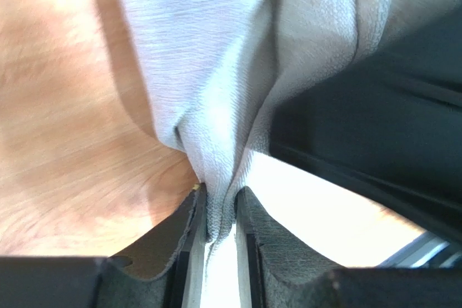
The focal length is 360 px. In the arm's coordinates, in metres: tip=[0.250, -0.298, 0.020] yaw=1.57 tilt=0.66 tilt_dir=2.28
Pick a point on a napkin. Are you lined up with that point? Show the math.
Napkin: at (230, 70)
Where the gripper would land, going straight down: (221, 194)
Error right in the picture ~ 0.005 m
Error up in the picture ~ 0.050 m
Picture right, in the arm's axes = (cos(yaw), sin(yaw)) = (cos(1.57), sin(1.57)) = (0.001, 1.000)
Picture up, in the arm's axes = (-sin(yaw), cos(yaw)) = (-1.000, 0.001)
Move = error right * picture right + error up * picture up = 0.005 * (0.001, 1.000) + 0.050 * (-1.000, 0.001) = (-0.050, 0.005) m
Goal = tip + move = (0.250, -0.298) + (-0.050, 0.005) = (0.200, -0.293) m
Length of the move = sqrt((-0.050)**2 + 0.005**2) = 0.050 m
Lined up (within 0.02 m)? 0.050 >= 0.02, so no
